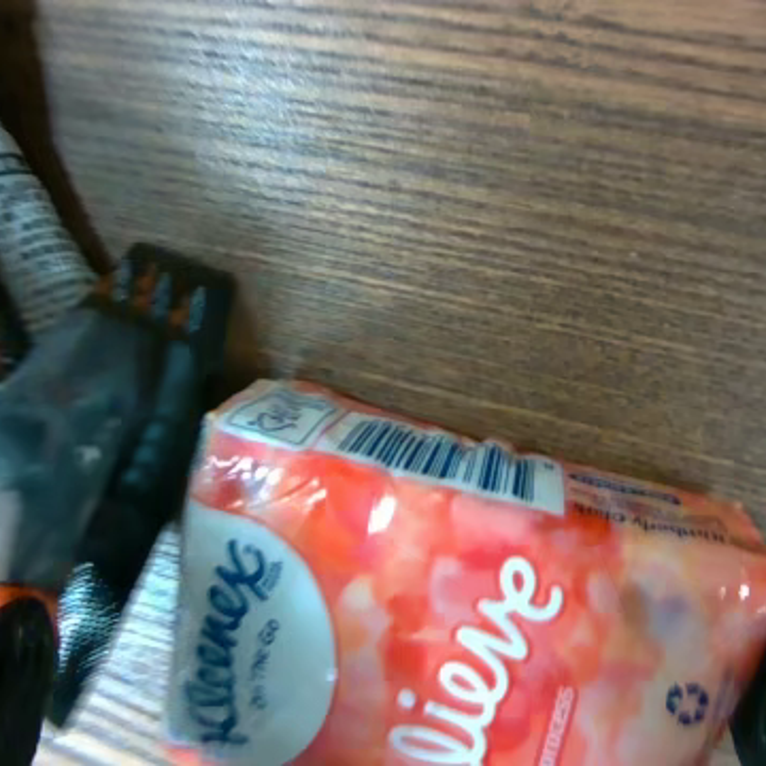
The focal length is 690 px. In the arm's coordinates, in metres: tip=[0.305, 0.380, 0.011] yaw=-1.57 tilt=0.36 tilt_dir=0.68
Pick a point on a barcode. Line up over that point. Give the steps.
Barcode: at (486, 469)
Where the gripper would land: (385, 634)
Gap right in the image: about 0.013 m
Gap up in the image: about 0.025 m
Image right, in the arm's axes = (cos(yaw), sin(yaw)) = (cos(-1.57), sin(-1.57)) = (0.001, -1.000)
Image up, in the arm's axes = (-sin(yaw), cos(yaw)) = (1.000, 0.001)
Move = gap right * image right + gap up * image up = 0.013 * (0.001, -1.000) + 0.025 * (1.000, 0.001) = (0.025, -0.013) m
Goal = tip + move = (0.305, 0.380) + (0.025, -0.013) = (0.330, 0.367) m
Length of the move = sqrt(0.025^2 + (-0.013)^2) = 0.028 m
Lined up to begin with (within 0.02 m)? 0.028 >= 0.02, so no
